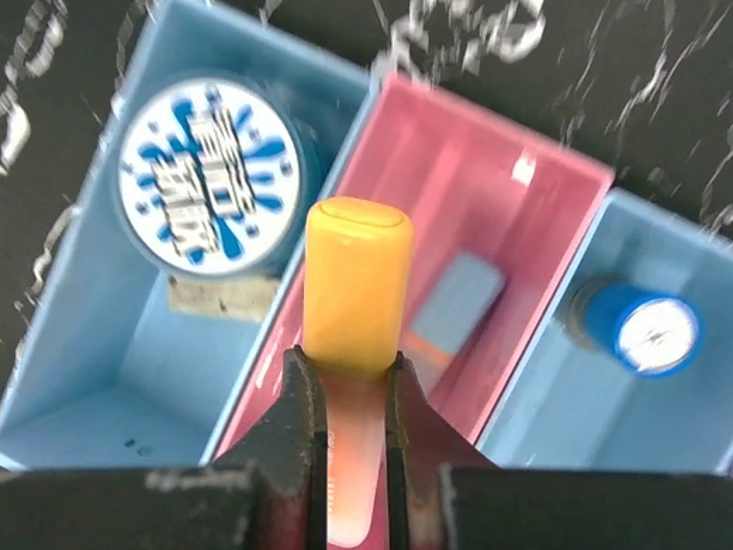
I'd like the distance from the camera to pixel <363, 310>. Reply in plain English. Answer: It's 0.122 m away.
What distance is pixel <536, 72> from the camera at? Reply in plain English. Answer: 0.233 m, roughly.
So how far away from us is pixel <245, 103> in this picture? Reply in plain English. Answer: Around 0.168 m.
